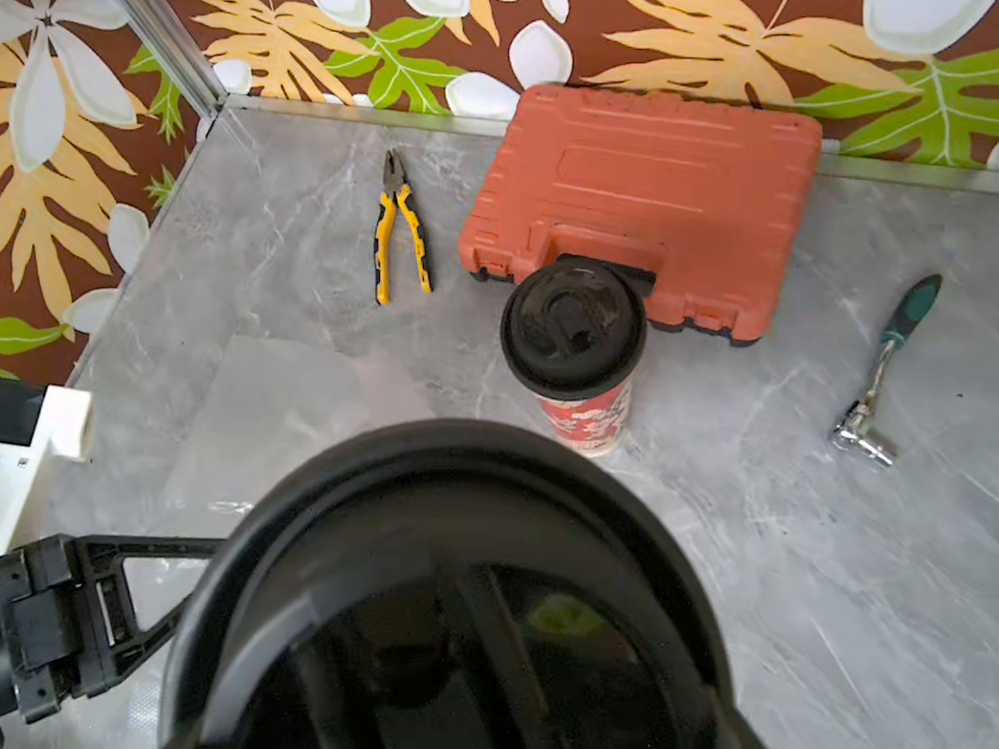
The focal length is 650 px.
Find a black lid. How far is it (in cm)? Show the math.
Pixel: (574, 320)
Edges: (533, 275), (613, 386)
Size in pixels = √((613 - 533)² + (386 - 275)²) = 137 px
True size ≈ 8.2 cm
Distance from the camera = focal length · true size / size in pixels = 650 · 8.2 / 137 = 38.9 cm
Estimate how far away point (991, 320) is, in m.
0.488
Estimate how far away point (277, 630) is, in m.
0.079
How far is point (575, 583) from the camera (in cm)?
8.4
